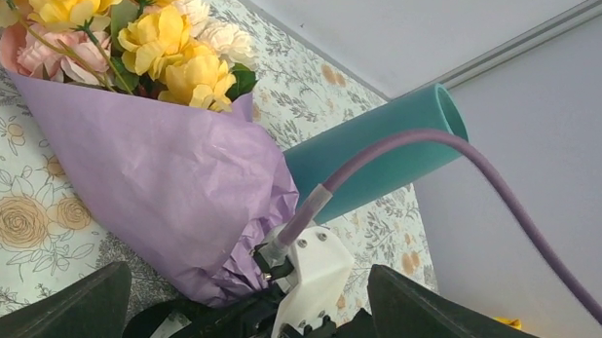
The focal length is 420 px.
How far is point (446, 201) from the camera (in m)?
0.86
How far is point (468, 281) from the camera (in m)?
0.82
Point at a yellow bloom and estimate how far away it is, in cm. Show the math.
Pixel: (67, 3)
Edges: (31, 6), (110, 6)
Size in the image = 110 - 31 = 79 px
Physical size ~ 5.2 cm
Depth = focal length * physical size / size in the image = 420 * 5.2 / 79 = 27.6 cm
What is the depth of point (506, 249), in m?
0.78
